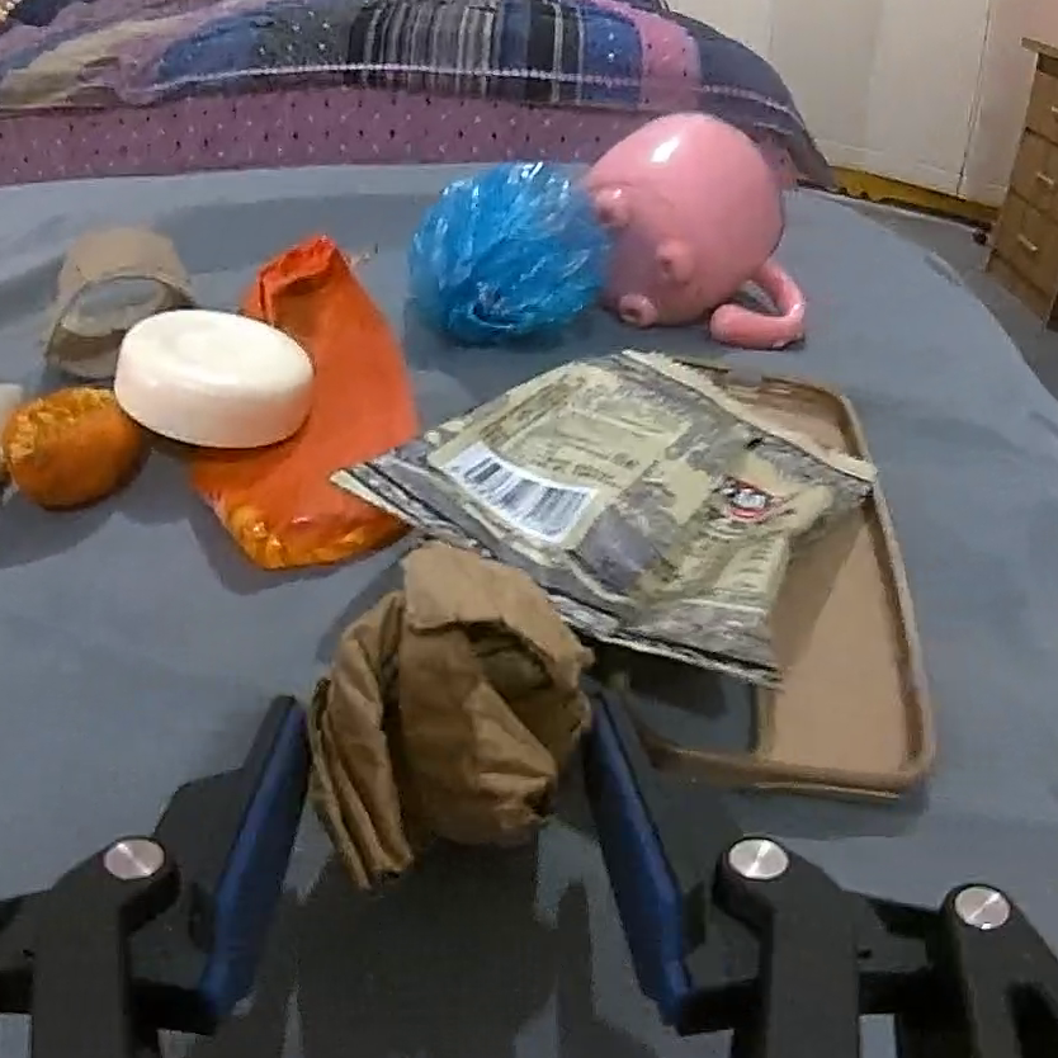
Which side of the crinkled foil packet at pixel (631, 501), right or left from the camera's view, can a gripper come in from sideways with no risk of bumping the white soap bar?
A) left
B) right
B) right
Suppose the crinkled foil packet at pixel (631, 501) stays put and the orange wrapper gets nudged toward it. Seen from the camera, does the orange wrapper slide right or left?
A) left
B) right
B) right
The tan tray at pixel (858, 638) never gets reached by a sideways scan starting at the image centre if the scan goes which way, right or left?
A) left
B) right
A) left
Working up from the photo's lower edge, would the orange wrapper be met sooner than the crumpled brown paper wad?
A) yes
B) no
B) no
From the camera's view, can you rule out the crumpled brown paper wad being to the right of the white soap bar?
A) yes
B) no
B) no
Pushing a blind up over this picture from the bottom, which disappears first: the orange wrapper or the crumpled brown paper wad?
A) the orange wrapper
B) the crumpled brown paper wad
B) the crumpled brown paper wad
